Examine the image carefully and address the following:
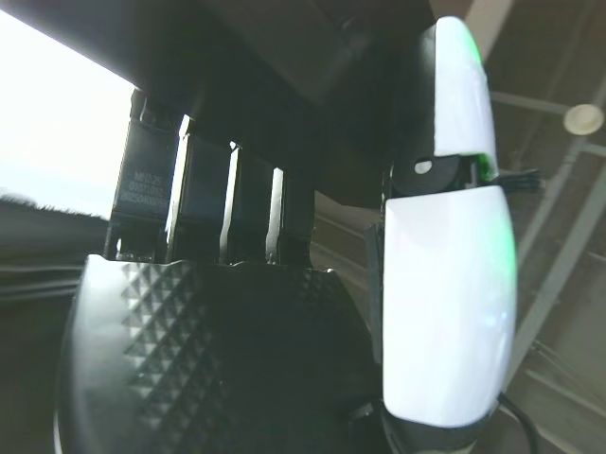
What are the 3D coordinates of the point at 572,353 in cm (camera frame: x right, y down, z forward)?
(179.3, 71.6, 211.8)

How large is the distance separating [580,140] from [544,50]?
0.565 meters

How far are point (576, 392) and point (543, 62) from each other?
2173 millimetres

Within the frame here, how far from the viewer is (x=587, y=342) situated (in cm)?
208.6

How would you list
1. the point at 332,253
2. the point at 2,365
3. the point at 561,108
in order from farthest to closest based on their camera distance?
the point at 332,253 > the point at 561,108 > the point at 2,365

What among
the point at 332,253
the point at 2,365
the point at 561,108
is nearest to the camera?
the point at 2,365

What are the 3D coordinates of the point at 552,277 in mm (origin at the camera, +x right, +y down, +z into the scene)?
(1539, 179, 1987)

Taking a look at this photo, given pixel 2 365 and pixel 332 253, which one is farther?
pixel 332 253

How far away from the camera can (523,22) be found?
179.1 centimetres

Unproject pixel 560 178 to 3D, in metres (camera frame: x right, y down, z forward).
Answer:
(1.496, -0.433, 1.865)

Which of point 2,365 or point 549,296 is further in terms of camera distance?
point 549,296

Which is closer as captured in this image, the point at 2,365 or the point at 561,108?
the point at 2,365

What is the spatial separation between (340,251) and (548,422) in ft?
6.386

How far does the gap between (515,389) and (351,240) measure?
5.289ft

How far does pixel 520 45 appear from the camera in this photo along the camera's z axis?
1811 millimetres

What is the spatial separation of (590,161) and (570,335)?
1158 millimetres

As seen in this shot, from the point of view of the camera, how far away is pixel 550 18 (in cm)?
174.8

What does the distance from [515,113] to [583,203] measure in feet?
2.288

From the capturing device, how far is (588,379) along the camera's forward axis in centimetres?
210.3

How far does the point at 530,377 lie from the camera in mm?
2214

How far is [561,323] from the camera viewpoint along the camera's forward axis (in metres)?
2.116

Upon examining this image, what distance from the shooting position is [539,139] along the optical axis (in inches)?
73.88

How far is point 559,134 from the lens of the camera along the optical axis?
1842 mm
